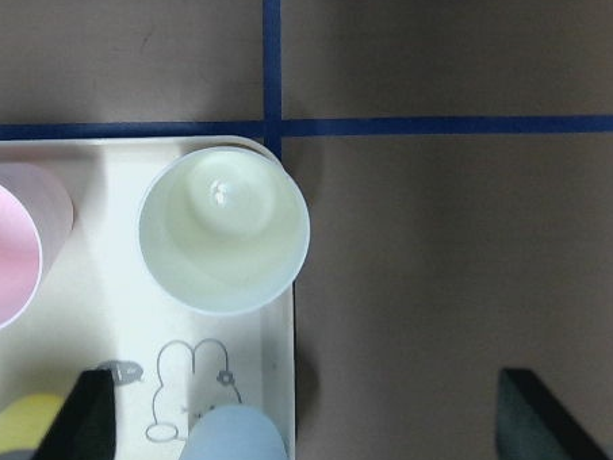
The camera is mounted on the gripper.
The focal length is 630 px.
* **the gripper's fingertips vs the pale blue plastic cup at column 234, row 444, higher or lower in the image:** higher
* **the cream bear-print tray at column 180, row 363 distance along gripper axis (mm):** 199
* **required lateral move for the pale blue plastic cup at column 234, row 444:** left
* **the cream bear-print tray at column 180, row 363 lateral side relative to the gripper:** left
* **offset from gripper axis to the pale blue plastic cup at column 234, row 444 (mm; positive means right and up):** (-27, -108)
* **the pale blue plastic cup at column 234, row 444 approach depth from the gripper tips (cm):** 15.3
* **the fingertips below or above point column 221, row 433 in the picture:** above
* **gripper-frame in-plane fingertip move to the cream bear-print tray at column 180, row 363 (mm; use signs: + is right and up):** (-61, -85)
